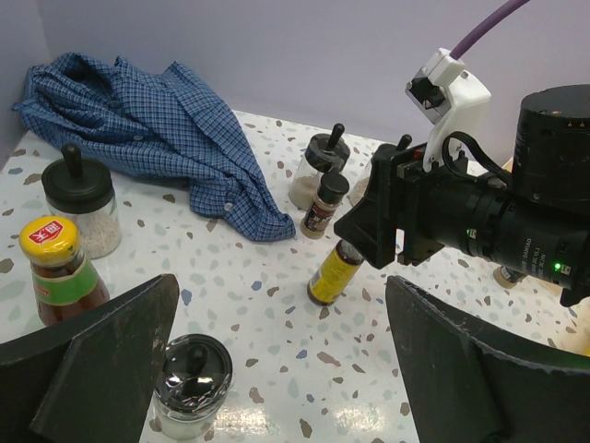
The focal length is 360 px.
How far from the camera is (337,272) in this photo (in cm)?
42.1

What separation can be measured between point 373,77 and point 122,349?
692 mm

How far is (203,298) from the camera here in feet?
1.434

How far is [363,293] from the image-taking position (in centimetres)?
51.2

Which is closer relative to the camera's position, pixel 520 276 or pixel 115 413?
pixel 115 413

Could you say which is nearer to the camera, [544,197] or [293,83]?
[544,197]

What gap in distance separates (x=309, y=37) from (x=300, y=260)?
388mm

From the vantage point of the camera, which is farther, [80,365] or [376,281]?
[376,281]

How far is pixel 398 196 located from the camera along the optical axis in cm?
28.5

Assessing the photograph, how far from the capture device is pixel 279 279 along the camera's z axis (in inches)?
19.11

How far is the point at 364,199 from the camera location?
31.5 centimetres

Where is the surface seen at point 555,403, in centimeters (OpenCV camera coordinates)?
(3.8, 2.7, 5.3)

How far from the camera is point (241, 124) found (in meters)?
0.671

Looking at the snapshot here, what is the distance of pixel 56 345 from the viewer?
7.6 centimetres

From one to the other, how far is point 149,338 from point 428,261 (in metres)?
0.537

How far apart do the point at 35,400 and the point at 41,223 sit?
21.0 centimetres

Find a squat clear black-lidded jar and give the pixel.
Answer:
(192, 383)

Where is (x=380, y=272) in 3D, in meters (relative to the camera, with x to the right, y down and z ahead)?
(0.120, 0.073, 0.544)
